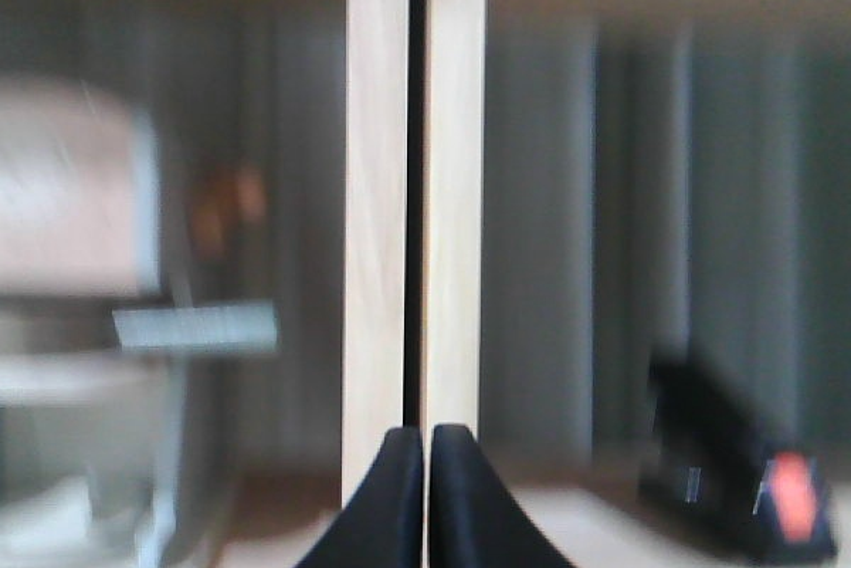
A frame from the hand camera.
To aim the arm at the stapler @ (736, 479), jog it 16.8 cm right and 15.5 cm down.
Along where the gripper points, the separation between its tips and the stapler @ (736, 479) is 20.7 cm.
